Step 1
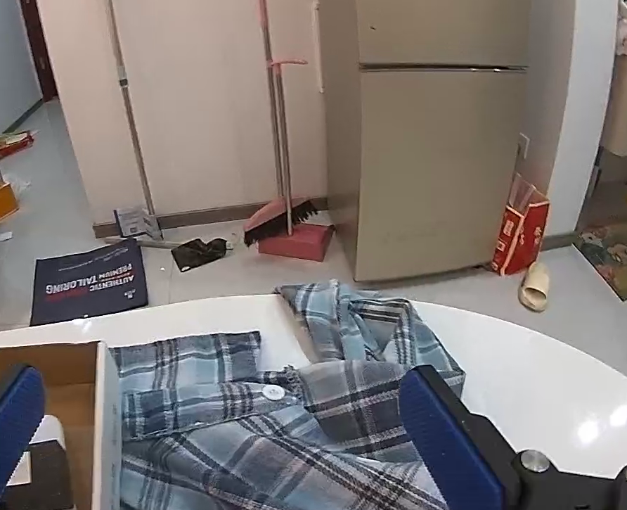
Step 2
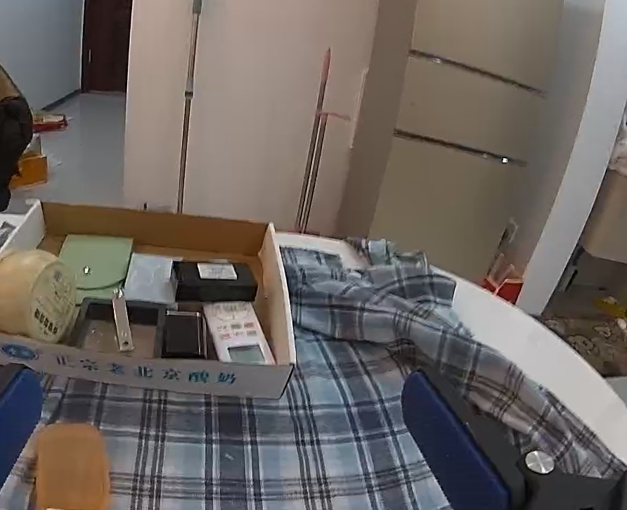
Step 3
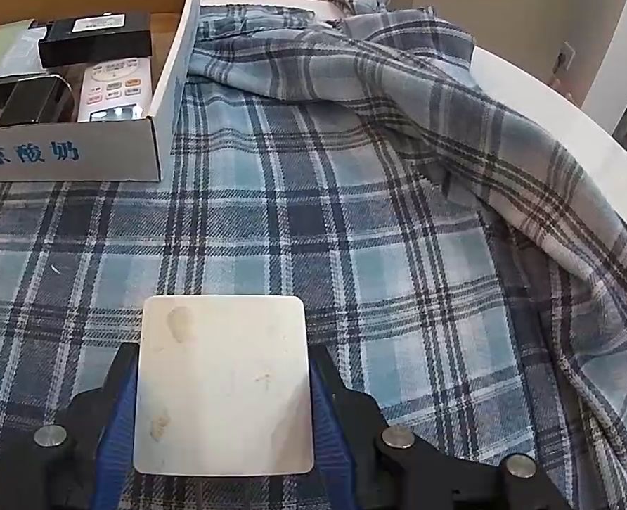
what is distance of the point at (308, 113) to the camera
The estimated depth of the point at (308, 113) from the camera is 9.3 inches.
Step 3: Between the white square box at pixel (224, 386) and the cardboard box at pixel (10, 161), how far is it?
The 3D distance between the cardboard box at pixel (10, 161) and the white square box at pixel (224, 386) comes to 6.1 inches.
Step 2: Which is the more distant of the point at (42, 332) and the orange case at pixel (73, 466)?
Checking the point at (42, 332) against the orange case at pixel (73, 466), the farther from the camera turns out to be the point at (42, 332).
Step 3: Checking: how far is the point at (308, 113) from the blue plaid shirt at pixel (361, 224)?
The straight-line distance between the point at (308, 113) and the blue plaid shirt at pixel (361, 224) is 3.2 inches.
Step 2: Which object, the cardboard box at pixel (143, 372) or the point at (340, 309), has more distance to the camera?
In terms of distance to the camera, between the cardboard box at pixel (143, 372) and the point at (340, 309) the larger belongs to the point at (340, 309).
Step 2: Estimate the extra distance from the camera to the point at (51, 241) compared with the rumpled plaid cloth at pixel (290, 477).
How much farther the point at (51, 241) is than the rumpled plaid cloth at pixel (290, 477) from the camera: 4.9 inches.
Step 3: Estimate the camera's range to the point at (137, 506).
The distance between the lens and the point at (137, 506) is 4.4 inches.
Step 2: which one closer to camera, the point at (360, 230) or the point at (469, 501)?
Between the point at (469, 501) and the point at (360, 230), the nearer to the camera turns out to be the point at (469, 501).
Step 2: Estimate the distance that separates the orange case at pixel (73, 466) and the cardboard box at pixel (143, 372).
The 3D distance between the orange case at pixel (73, 466) and the cardboard box at pixel (143, 372) comes to 3.3 inches.
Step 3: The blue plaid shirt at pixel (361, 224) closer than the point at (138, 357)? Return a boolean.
false
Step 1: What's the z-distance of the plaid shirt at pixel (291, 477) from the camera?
The range from the camera to the plaid shirt at pixel (291, 477) is 7.1 inches.
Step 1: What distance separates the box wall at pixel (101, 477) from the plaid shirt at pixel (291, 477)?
The direct distance between the box wall at pixel (101, 477) and the plaid shirt at pixel (291, 477) works out to 3.4 inches.
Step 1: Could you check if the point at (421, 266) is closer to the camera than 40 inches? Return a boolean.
false
